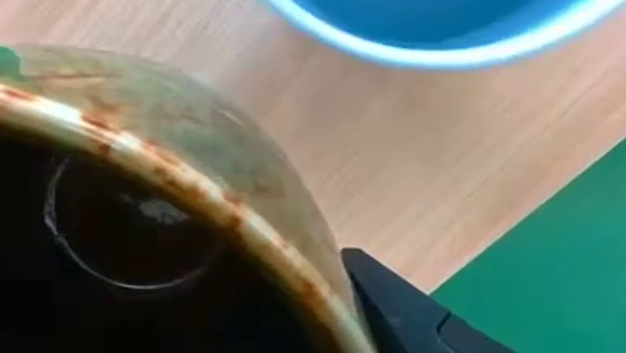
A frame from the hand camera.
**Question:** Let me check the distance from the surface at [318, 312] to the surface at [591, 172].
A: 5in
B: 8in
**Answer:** B

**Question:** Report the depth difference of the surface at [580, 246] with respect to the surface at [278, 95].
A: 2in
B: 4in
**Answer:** A

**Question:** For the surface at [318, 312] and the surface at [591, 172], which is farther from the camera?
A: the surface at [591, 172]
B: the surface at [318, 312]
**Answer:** A

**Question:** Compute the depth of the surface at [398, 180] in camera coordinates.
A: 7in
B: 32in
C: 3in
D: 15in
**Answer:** A

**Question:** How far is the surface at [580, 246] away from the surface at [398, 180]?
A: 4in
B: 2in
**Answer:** A

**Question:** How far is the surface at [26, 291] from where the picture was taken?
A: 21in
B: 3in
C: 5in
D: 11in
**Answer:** C

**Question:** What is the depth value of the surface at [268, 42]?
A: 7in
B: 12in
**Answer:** A

